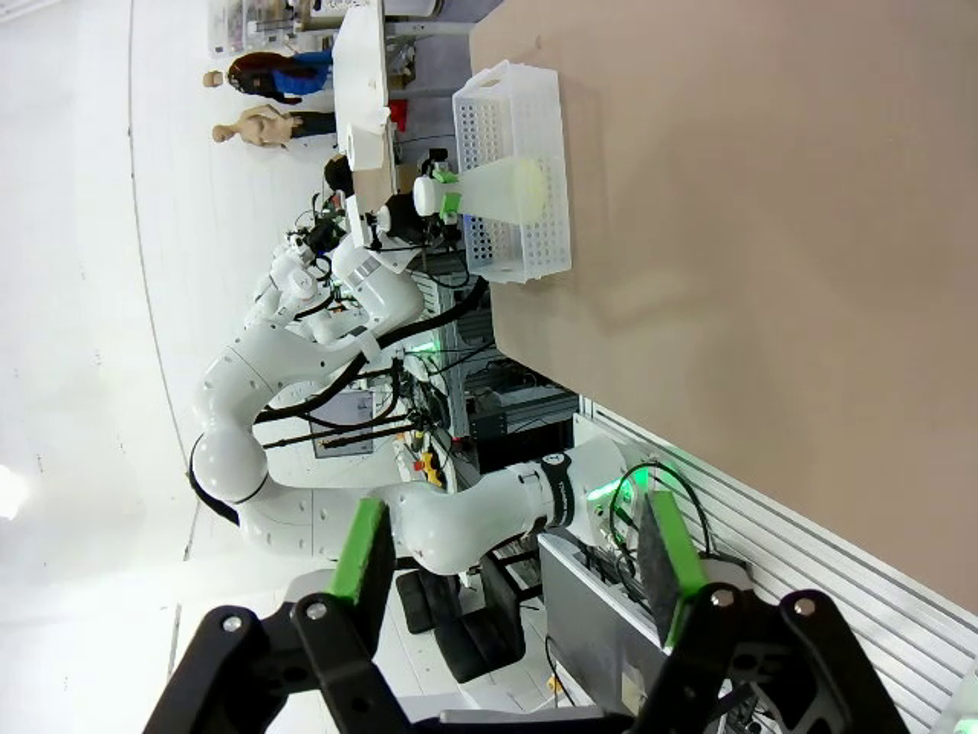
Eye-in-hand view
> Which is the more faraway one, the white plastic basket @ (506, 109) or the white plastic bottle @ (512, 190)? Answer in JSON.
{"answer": "white plastic basket"}
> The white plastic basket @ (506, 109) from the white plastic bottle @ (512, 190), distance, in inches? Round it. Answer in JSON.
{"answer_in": 8}
